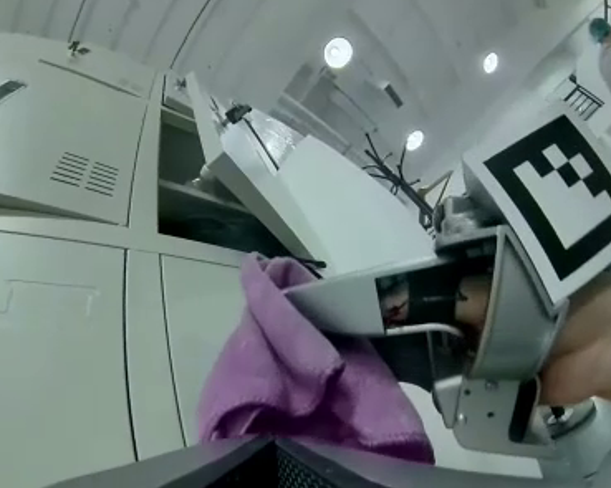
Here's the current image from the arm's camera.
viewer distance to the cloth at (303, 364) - 10.2 centimetres
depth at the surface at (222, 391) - 9.9 centimetres
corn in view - no
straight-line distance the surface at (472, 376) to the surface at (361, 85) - 508.0 centimetres
